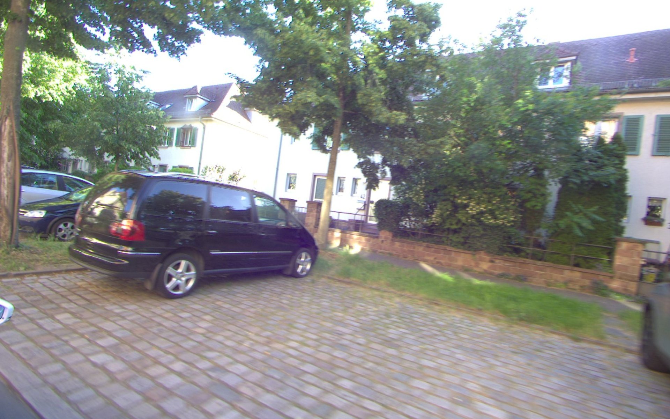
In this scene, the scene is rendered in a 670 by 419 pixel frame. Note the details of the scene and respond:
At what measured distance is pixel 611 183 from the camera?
9479 mm

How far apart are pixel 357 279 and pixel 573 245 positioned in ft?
22.0

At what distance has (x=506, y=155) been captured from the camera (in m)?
9.95

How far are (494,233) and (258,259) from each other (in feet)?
24.5

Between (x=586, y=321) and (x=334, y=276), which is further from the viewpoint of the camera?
(x=334, y=276)

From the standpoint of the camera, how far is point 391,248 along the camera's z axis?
40.2 feet

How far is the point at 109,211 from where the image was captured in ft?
15.1

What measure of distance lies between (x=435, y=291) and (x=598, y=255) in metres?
5.98

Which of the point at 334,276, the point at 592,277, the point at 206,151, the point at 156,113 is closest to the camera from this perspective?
the point at 334,276

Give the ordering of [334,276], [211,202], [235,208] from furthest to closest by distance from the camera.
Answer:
[334,276] > [235,208] > [211,202]

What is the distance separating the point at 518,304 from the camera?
19.5 ft

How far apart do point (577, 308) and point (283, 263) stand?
216 inches

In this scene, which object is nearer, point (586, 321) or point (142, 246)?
point (142, 246)

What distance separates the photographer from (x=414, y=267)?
1001 centimetres

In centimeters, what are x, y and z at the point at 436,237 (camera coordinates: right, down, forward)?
(340, 62, 1179)

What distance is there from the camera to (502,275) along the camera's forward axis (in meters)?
10.1

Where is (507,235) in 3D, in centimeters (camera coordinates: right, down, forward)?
(511, 47, 1030)

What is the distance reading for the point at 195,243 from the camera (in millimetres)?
5002

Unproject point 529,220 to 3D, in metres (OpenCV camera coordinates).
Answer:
(5.99, 0.05, 10.71)

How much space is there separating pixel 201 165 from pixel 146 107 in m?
9.11

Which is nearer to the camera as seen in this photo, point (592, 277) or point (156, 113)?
point (592, 277)

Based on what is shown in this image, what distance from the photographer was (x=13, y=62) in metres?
5.52

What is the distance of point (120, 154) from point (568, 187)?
1753 cm
